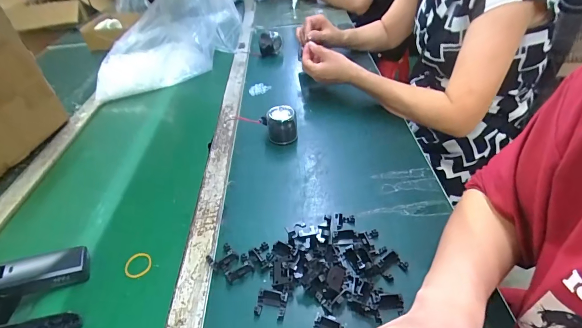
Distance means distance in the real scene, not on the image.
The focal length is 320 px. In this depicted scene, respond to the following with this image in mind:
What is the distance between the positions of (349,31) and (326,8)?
1.527ft

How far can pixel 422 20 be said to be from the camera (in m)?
0.73

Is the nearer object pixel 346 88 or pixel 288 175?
pixel 288 175

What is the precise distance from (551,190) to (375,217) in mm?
228

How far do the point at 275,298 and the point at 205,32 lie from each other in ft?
2.38

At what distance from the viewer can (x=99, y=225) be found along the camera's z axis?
487mm

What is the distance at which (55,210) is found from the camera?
511mm

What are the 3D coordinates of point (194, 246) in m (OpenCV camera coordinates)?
(-0.133, 0.114, 0.445)

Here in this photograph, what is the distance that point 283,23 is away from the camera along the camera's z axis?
1.12 m

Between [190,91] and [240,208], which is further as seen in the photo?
[190,91]

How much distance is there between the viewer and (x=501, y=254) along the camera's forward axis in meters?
0.34

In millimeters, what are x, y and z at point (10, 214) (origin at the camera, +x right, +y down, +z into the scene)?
(-443, 79, 506)

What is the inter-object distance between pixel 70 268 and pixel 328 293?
1.057 feet

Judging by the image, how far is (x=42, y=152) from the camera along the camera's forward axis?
0.64 metres

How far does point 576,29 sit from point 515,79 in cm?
52.8

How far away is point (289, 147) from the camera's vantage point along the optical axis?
61.5cm

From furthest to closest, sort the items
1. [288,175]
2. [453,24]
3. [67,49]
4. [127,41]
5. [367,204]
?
[67,49] > [127,41] > [453,24] > [288,175] > [367,204]

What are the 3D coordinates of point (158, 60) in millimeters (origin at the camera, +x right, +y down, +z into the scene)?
(-340, -265, 821)

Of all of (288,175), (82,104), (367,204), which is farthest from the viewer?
(82,104)

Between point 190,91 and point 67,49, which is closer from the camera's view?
point 190,91

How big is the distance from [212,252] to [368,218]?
227 mm

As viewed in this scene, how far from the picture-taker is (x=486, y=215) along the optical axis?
380 mm

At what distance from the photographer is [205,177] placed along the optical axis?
1.800ft
